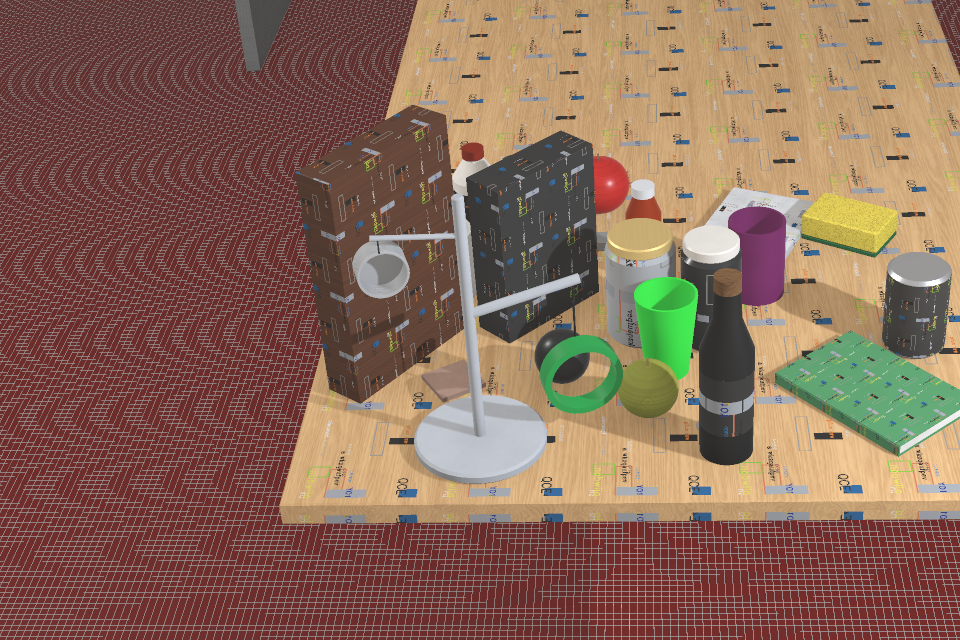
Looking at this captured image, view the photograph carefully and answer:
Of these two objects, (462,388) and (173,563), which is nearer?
(462,388)

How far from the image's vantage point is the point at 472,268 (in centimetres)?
211.0

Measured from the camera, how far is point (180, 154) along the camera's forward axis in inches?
172.08

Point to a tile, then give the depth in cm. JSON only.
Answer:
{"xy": [450, 381], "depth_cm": 196.9}

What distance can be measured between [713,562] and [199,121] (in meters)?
2.253

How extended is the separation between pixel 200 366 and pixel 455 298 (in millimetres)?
1605

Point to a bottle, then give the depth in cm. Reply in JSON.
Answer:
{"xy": [726, 376], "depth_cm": 174.0}

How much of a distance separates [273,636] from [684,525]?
77.0 centimetres

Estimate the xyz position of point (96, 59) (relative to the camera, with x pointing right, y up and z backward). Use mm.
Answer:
(-1165, 791, -4937)

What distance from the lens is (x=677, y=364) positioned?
193.0 centimetres

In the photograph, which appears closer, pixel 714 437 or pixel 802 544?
pixel 714 437

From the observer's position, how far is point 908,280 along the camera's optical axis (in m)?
1.889

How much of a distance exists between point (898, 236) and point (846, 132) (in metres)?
0.304

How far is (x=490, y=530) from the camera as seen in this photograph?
3.011 metres

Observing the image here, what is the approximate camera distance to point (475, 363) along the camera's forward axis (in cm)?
180.5

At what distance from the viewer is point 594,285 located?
2.107m

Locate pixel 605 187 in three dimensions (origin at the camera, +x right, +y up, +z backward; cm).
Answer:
(17.3, 18.2, -223.6)

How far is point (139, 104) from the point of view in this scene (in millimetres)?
4650

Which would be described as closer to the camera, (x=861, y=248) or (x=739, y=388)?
(x=739, y=388)
